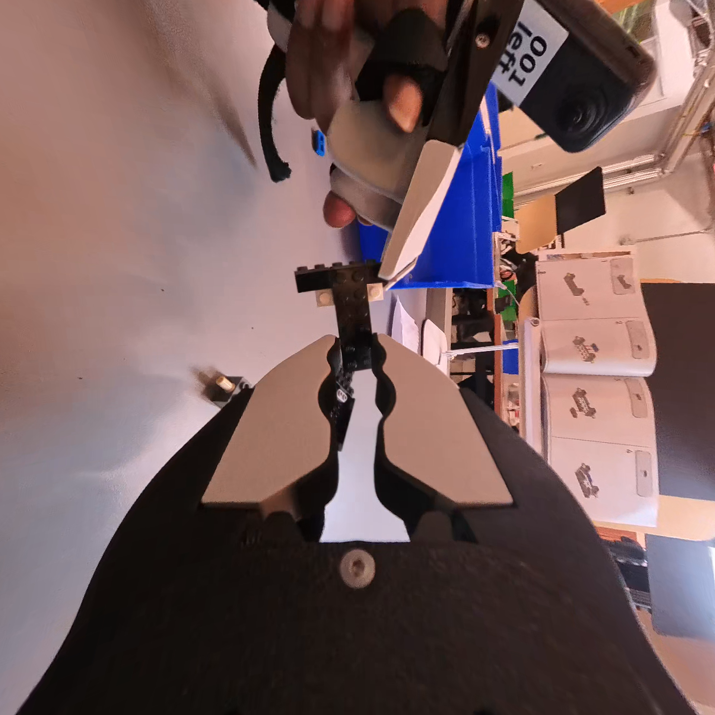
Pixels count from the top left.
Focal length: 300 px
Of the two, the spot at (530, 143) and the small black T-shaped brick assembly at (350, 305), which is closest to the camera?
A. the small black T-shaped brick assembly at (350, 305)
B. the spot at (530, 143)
A.

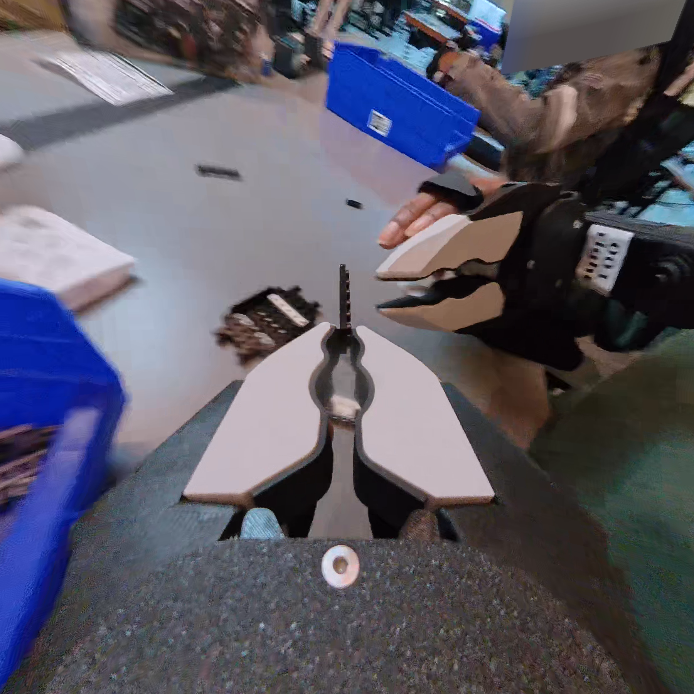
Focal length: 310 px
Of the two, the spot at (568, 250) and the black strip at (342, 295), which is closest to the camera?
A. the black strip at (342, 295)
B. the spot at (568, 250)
A.

